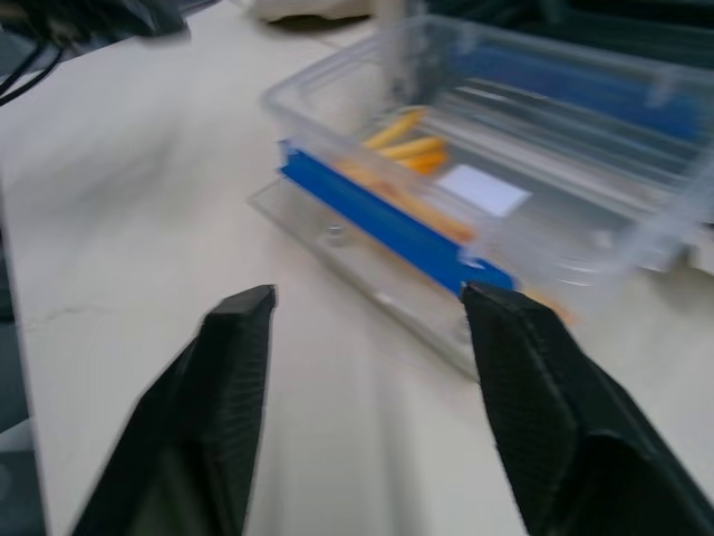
Can you tell if pixel (162, 166) is closer to the camera than pixel (362, 480)? no
I'm checking: pixel (367, 418) further than 10 cm from the camera? yes
Tell me how far into the scene pixel (389, 315) sits, measured from the camera. [centimetres] Leave out the unit. 23.4
